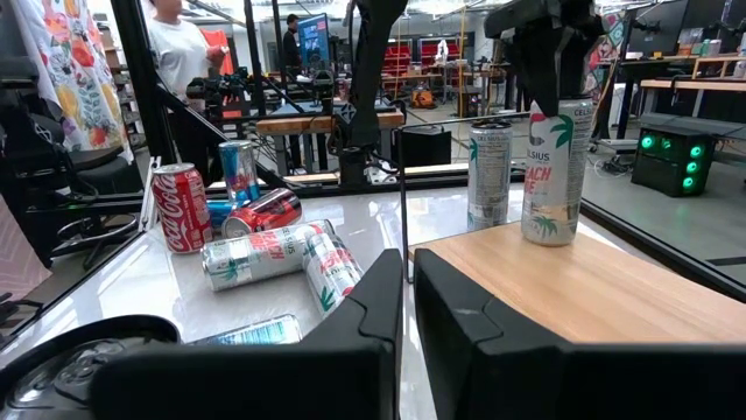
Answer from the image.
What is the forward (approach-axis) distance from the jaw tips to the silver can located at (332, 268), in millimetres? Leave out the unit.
224
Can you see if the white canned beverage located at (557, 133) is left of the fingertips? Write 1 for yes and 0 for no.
0
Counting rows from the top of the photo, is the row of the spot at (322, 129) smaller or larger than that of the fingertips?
smaller
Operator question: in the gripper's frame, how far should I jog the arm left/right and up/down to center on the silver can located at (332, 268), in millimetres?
47 left, then 124 down
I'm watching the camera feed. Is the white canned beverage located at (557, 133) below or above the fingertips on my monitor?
above
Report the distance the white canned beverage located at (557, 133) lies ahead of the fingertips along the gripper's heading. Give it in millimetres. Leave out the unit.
277
